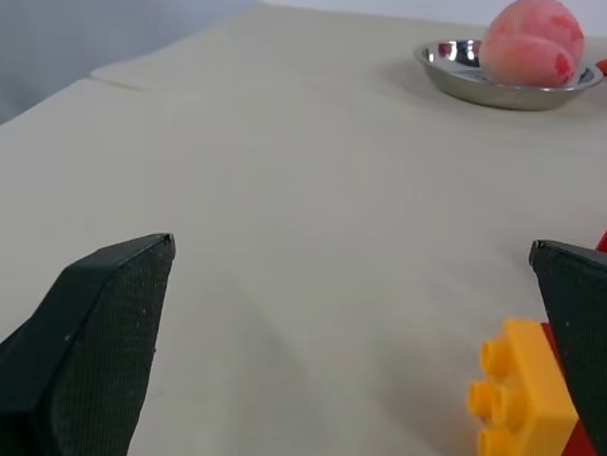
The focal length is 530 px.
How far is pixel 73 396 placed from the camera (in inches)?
2.49

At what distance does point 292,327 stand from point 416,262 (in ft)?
0.20

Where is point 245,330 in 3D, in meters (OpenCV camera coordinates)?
(-0.019, 0.034, 0.175)

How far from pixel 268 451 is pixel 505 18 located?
391 millimetres

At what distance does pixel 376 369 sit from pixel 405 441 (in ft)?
0.09

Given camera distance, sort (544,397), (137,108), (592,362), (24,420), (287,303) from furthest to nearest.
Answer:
1. (137,108)
2. (287,303)
3. (544,397)
4. (592,362)
5. (24,420)

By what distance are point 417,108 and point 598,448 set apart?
0.32 meters

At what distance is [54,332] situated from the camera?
0.07 metres

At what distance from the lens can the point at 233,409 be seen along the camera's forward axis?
14.9cm

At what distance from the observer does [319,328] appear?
0.18m

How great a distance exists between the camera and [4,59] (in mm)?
968

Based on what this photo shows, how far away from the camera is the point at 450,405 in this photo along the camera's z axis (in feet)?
0.49

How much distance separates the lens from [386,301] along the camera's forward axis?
0.623 feet

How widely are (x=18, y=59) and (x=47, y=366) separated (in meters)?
1.06

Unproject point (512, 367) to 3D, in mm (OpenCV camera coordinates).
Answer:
(56, 37, 140)

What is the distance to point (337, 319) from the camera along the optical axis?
181 millimetres

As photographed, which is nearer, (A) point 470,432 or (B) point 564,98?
(A) point 470,432

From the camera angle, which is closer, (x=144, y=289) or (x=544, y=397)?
(x=144, y=289)

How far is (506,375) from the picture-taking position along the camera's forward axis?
143 mm

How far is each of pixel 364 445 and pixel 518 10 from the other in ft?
1.25

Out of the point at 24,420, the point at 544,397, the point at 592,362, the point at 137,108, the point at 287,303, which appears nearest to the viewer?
the point at 24,420

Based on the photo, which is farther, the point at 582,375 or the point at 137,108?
the point at 137,108

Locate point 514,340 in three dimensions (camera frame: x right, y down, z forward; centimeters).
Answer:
(5.7, 3.1, 14.2)
